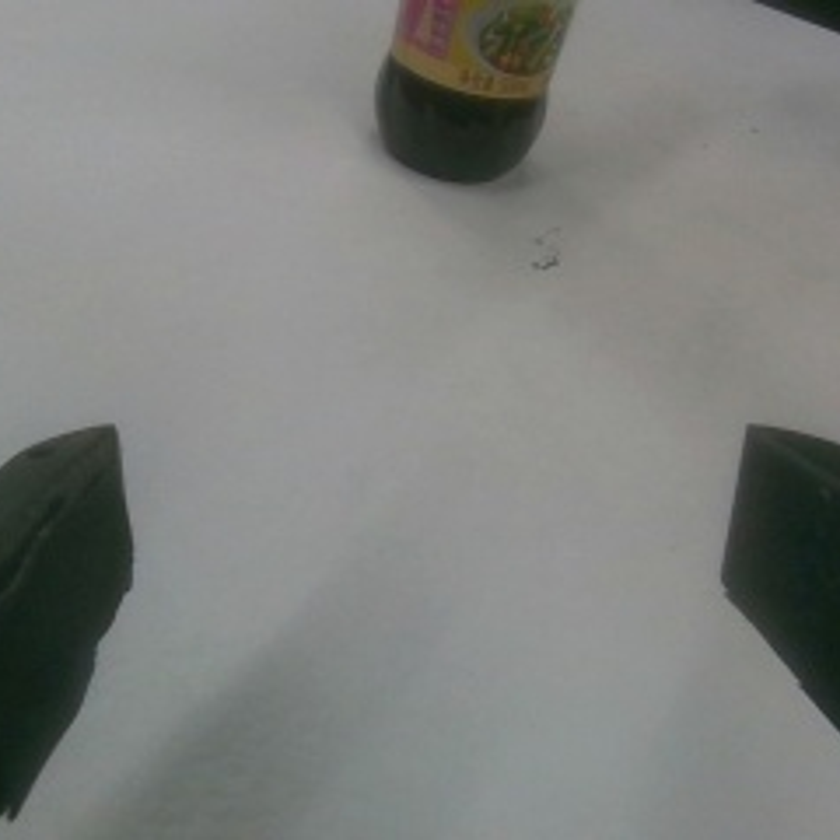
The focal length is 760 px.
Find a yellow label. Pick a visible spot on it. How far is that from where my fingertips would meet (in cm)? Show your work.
Where the fingertips would meet: at (418, 471), depth: about 11.4 cm
Yellow label: at (481, 43), depth: about 25.0 cm
Forward = object depth - fingertip depth = 25.0 - 11.4 = 13.6 cm
Right of the fingertips: about 3.3 cm
Down from the fingertips: about -13.2 cm
Straight-line distance = sqrt(forward^2 + right^2 + down^2) = sqrt(13.6^2 + 3.3^2 + (-13.2)^2) = 19.2 cm
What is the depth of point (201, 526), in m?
0.168
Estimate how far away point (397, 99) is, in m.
0.277
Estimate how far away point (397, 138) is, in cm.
28.6
